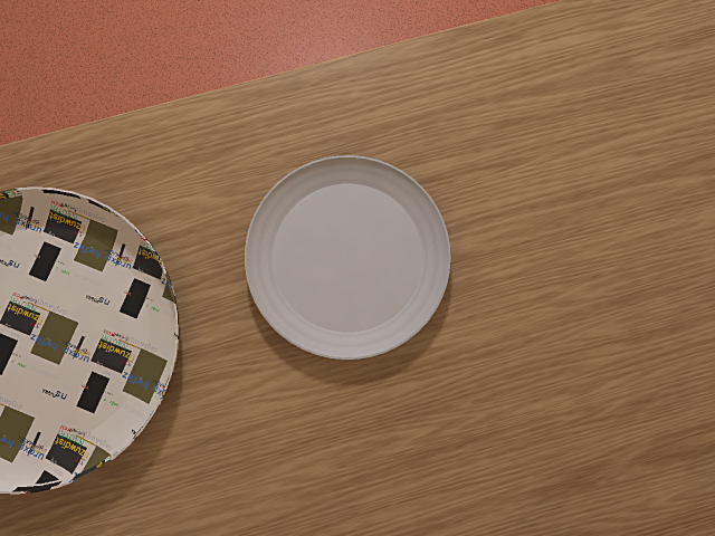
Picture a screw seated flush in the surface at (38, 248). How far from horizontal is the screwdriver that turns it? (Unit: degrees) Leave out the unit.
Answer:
90
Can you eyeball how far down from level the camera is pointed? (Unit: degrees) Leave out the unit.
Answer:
84
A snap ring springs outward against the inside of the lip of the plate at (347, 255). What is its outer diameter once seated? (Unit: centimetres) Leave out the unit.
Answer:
17.2
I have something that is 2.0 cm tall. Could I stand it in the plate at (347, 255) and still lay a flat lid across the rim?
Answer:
No
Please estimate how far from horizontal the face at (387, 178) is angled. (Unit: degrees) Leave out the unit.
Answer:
25
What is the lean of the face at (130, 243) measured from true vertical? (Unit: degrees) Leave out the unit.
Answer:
69
